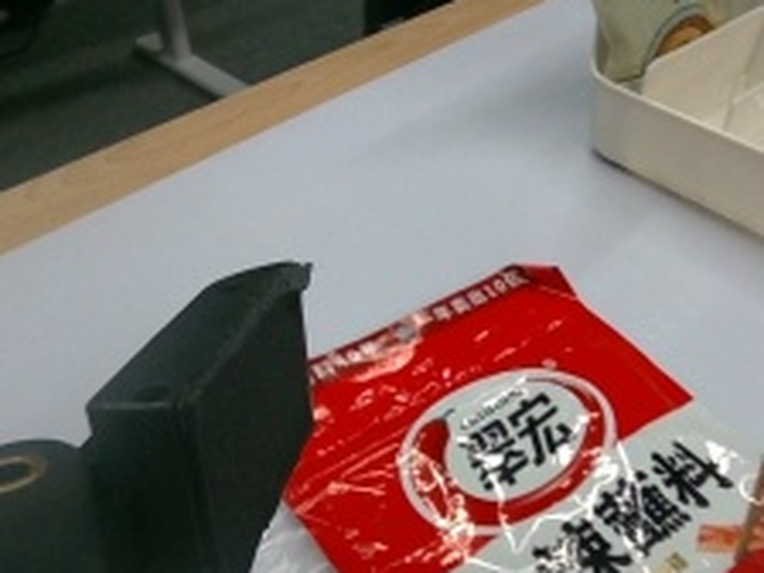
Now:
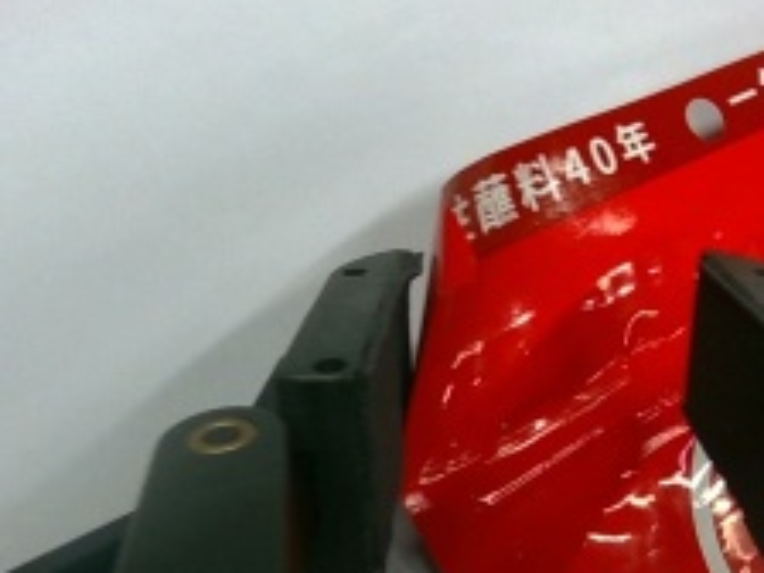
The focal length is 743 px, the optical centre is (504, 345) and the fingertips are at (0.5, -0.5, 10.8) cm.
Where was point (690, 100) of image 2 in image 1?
[399, 327]
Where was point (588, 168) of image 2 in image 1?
[345, 361]
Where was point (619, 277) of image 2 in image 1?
[365, 396]
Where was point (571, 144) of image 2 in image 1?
[340, 352]
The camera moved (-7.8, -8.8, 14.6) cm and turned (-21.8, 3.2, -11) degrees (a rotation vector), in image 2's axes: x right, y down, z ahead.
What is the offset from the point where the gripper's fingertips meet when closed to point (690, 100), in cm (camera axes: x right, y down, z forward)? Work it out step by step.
In image 1: (399, 327)
Lens distortion: small
Without the rotation = (399, 327) rotated by (21.8, -3.2, 11) degrees = (379, 0)
Disparity in x = 379 − 690 = -311 px
Pixels from centre = 379 − 504 = -125 px
Depth = (focal length × move right − pixels from centre × move ahead) / disparity = (743 × (-7.8) − (-125) × 14.6) / (-311) = (-5795.4 − (-1825)) / (-311) = -3970.4 / (-311) = 12.8 cm
Right of the camera = (x − centre x) × depth / focal length = (690 − 504) × 12.8 / 743 = 3.2 cm
Down from the camera = (y − centre y) × depth / focal length = (100 − 345) × 12.8 / 743 = -4.2 cm
Offset = (right, down, depth) − fingertips = (3.2, -4.2, 12.8) − (0.5, -0.5, 10.8) = (2.7, -3.7, 2.0) cm
Between the fingers? no
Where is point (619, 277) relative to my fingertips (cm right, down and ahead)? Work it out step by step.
In image 1: (365, 396)
Lens distortion: small
Without the rotation = (365, 396) rotated by (21.8, -3.2, 11) degrees = (333, 71)
Disparity in x = 333 − 619 = -286 px
Pixels from centre = 333 − 504 = -171 px
Depth = (focal length × move right − pixels from centre × move ahead) / disparity = (743 × (-7.8) − (-171) × 14.6) / (-286) = (-5795.4 − (-2496.6)) / (-286) = -3298.8 / (-286) = 11.5 cm
Right of the camera = (x − centre x) × depth / focal length = (619 − 504) × 11.5 / 743 = 1.8 cm
Down from the camera = (y − centre y) × depth / focal length = (277 − 345) × 11.5 / 743 = -1.1 cm
Offset = (right, down, depth) − fingertips = (1.8, -1.1, 11.5) − (0.5, -0.5, 10.8) = (1.3, -0.6, 0.7) cm
Between the fingers? maybe
